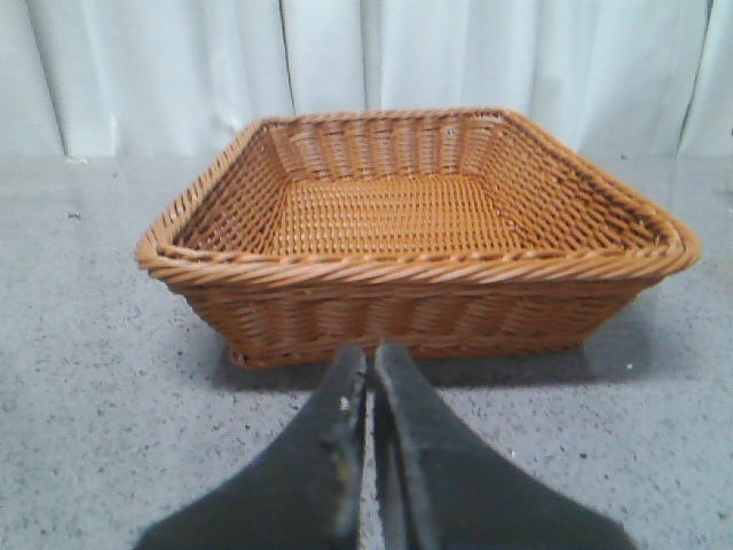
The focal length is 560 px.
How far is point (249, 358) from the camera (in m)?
0.271
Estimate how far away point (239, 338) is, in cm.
25.9
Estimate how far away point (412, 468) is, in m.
0.067
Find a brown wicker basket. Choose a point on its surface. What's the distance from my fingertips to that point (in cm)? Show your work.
Where the fingertips would meet: pixel (365, 412), depth ≈ 11.6 cm
Brown wicker basket: pixel (412, 269), depth ≈ 21.9 cm
Forward = object depth - fingertip depth = 21.9 - 11.6 = 10.3 cm
Right of the fingertips ≈ 1.8 cm
Down from the fingertips ≈ -2.6 cm
Total distance = √(forward² + right² + down²) = √(10.3² + 1.8² + (-2.6)²) = 10.8 cm
